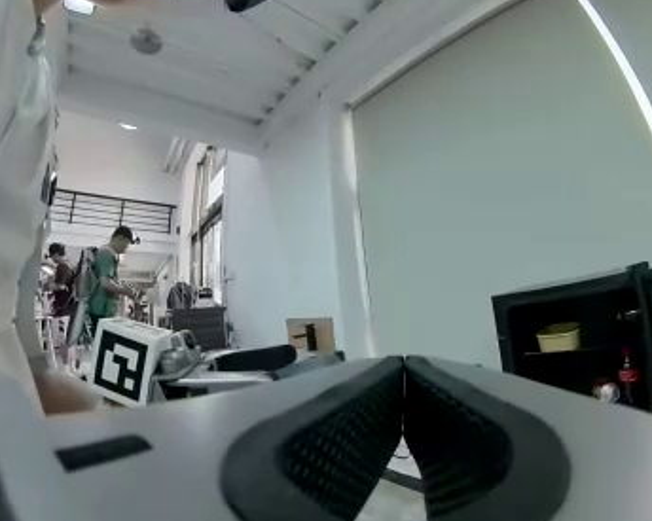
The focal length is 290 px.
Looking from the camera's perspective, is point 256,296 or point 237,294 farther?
point 237,294

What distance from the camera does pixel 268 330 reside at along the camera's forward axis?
2736 millimetres

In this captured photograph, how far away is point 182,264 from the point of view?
7.069m

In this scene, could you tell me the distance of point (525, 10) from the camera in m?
0.923

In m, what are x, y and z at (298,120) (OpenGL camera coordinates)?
(-0.284, 1.211, -2.387)

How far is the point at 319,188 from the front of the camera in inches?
81.15

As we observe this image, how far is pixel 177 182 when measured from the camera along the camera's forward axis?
779.4 centimetres

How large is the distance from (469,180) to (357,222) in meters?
0.885

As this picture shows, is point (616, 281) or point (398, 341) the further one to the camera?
point (398, 341)

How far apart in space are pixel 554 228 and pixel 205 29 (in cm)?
251.7

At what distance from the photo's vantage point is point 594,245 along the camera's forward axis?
2.703 feet

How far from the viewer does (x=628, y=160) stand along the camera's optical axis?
0.670 meters

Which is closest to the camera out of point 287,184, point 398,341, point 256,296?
point 398,341

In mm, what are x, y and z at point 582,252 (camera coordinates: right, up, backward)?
(1028, 2, -865)

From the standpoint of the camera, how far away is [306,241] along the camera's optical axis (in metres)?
2.193

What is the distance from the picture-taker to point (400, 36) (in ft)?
4.787

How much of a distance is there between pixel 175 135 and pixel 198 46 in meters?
0.946

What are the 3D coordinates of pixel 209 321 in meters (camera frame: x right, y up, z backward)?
(-1.111, -0.576, -2.784)

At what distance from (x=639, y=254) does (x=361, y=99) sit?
6.705 feet

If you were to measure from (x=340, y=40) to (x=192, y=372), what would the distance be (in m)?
2.260

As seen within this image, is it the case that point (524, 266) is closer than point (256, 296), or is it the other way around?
point (524, 266)

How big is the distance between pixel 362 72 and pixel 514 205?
1.440 metres

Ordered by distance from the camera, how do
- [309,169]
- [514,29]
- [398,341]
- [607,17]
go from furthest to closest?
1. [309,169]
2. [398,341]
3. [514,29]
4. [607,17]
